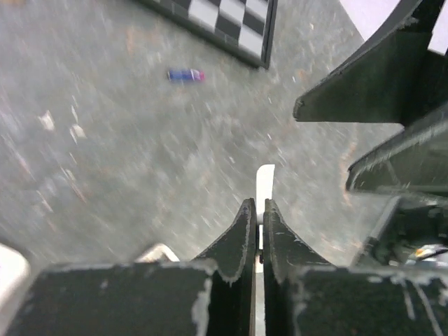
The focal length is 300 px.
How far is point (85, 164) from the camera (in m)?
0.27
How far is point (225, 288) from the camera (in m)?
0.04
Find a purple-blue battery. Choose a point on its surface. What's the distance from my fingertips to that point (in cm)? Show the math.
Where the fingertips would meet: pixel (260, 206), depth ≈ 14.9 cm
Purple-blue battery: pixel (190, 75), depth ≈ 35.5 cm
Forward = object depth - fingertip depth = 35.5 - 14.9 = 20.6 cm
Right of the fingertips ≈ -8.5 cm
Down from the fingertips ≈ -12.9 cm
Total distance = √(forward² + right² + down²) = √(20.6² + (-8.5)² + (-12.9)²) = 25.7 cm
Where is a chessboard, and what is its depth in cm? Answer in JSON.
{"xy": [232, 22], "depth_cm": 39.9}
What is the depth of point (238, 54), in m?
0.40
